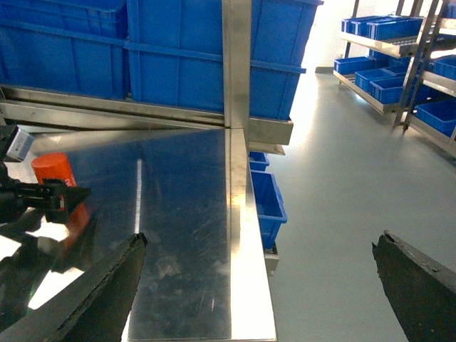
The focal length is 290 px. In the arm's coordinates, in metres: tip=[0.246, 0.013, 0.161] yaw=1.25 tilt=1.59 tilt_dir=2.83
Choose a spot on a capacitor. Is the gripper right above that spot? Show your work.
Capacitor: pixel (53, 170)
Spot straight below the gripper: below the image
Offset right in the image ≈ -0.276 m
Offset up in the image ≈ 0.282 m
Image right, in the arm's axes = (cos(yaw), sin(yaw)) = (cos(1.25), sin(1.25)) = (0.315, 0.949)
Image up, in the arm's axes = (-sin(yaw), cos(yaw)) = (-0.949, 0.315)
Move = offset right · image right + offset up · image up = -0.276 · (0.315, 0.949) + 0.282 · (-0.949, 0.315) = (-0.355, -0.173) m
Goal = tip + move = (0.246, 0.013) + (-0.355, -0.173) = (-0.109, -0.160) m
Distance to move = √((-0.355)² + (-0.173)²) = 0.395 m
Lined up (within 0.02 m)? 0.395 ≥ 0.02, so no
